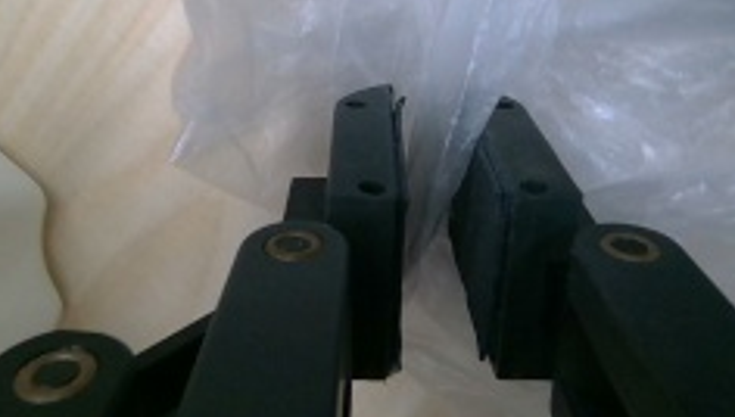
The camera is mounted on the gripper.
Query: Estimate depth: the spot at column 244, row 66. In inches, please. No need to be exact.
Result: 4
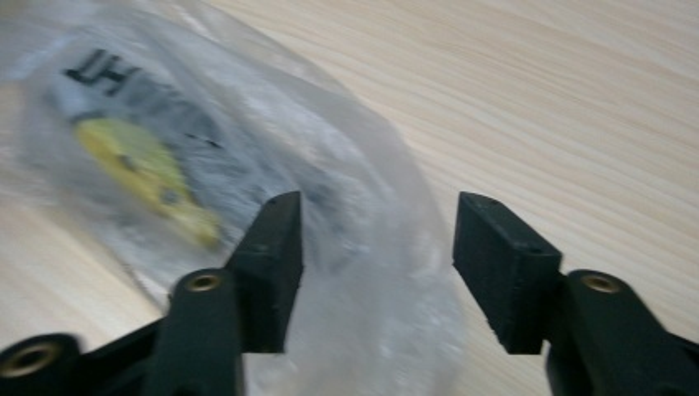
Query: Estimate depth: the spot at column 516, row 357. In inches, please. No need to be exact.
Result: 8
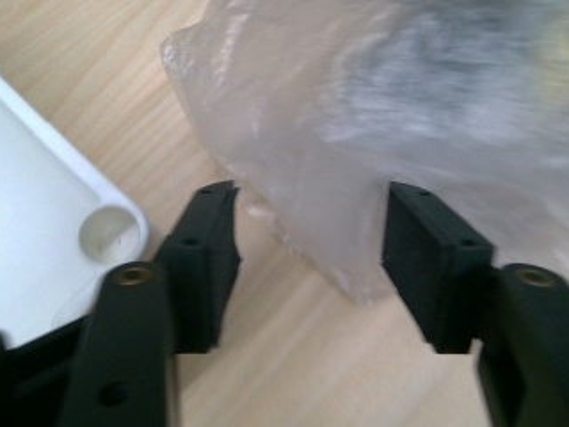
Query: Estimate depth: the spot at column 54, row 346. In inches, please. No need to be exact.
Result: 3
